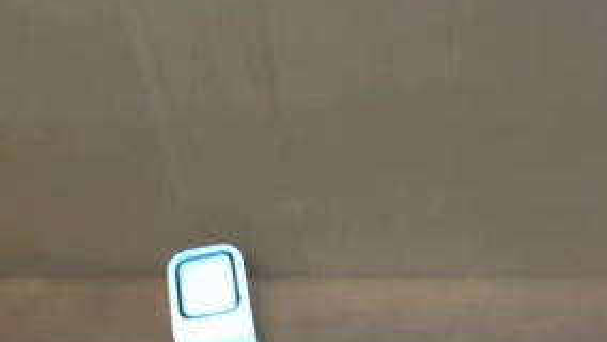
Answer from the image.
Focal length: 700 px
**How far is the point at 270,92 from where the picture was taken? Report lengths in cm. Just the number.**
76.4

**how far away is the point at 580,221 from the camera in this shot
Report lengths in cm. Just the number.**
79.6

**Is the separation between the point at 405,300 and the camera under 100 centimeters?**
yes

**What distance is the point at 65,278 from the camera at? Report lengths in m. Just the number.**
0.960

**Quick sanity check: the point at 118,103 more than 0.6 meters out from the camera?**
yes

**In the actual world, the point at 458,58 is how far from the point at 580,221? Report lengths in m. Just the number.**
0.238

